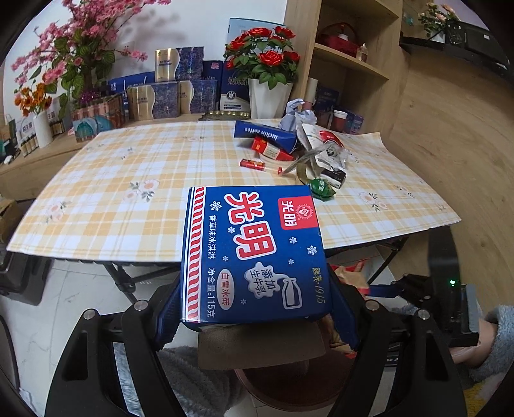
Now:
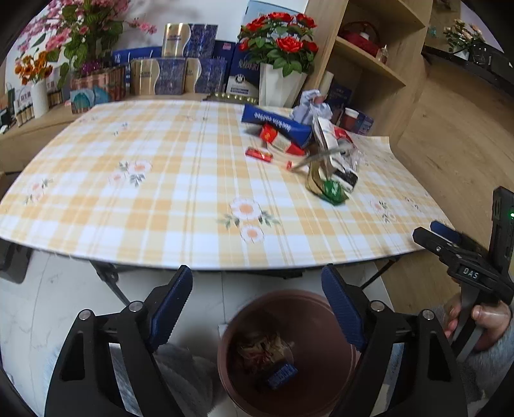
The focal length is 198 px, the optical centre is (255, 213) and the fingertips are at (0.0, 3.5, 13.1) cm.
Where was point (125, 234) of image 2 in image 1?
[142, 239]
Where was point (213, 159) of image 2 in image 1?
[212, 173]
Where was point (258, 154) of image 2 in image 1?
[251, 164]
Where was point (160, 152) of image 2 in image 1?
[165, 171]
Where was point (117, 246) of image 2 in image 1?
[136, 249]
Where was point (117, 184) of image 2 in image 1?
[131, 200]
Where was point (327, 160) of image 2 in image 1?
[313, 161]
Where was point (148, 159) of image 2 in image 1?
[155, 178]
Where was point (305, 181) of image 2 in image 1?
[295, 183]
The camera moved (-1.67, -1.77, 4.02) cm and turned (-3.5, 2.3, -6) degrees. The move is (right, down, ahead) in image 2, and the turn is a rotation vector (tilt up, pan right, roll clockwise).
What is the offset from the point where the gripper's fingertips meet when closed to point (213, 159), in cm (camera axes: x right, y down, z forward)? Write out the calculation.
In image 1: (212, 173)
Lens distortion: small
Corrected for the turn = (212, 173) rotated by (3.5, -2.3, 6) degrees = (208, 155)
Parallax in x = 208 - 213 = -5 px, too small to triangulate
Depth ~ 30.9 cm
Right of the camera ~ -6.9 cm
Down from the camera ~ -8.8 cm
From the fingertips = (right, down, depth) - fingertips = (-6.9, -8.8, 30.9) - (0.0, 3.5, 13.1) = (-6.9, -12.3, 17.8) cm
Is that point where the fingertips would close? no
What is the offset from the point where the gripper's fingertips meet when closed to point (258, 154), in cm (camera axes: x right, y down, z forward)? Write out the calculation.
In image 1: (251, 164)
Lens distortion: small
Corrected for the turn = (251, 164) rotated by (3.5, -2.3, 6) degrees = (249, 150)
Parallax in x = 249 - 258 = -9 px, too small to triangulate
Depth ~ 33.8 cm
Right of the camera ~ 0.5 cm
Down from the camera ~ -10.4 cm
From the fingertips = (right, down, depth) - fingertips = (0.5, -10.4, 33.8) - (0.0, 3.5, 13.1) = (0.5, -13.9, 20.7) cm
Is that point where the fingertips would close? no
